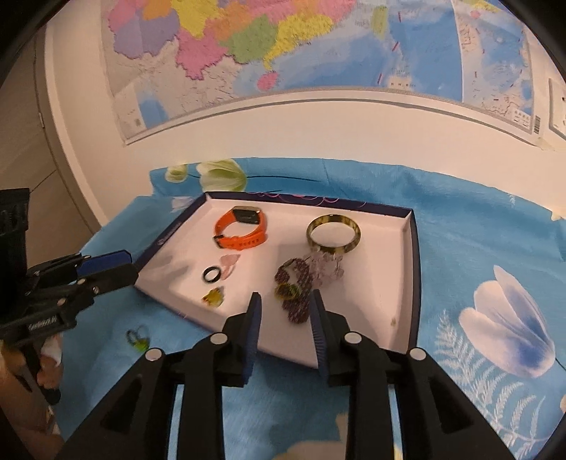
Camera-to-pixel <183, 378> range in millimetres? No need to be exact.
63mm

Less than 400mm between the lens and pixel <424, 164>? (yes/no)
yes

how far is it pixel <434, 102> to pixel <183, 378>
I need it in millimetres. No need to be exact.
351mm

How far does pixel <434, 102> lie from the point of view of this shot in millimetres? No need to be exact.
185mm

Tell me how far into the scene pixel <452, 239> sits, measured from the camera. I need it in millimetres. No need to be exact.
206mm

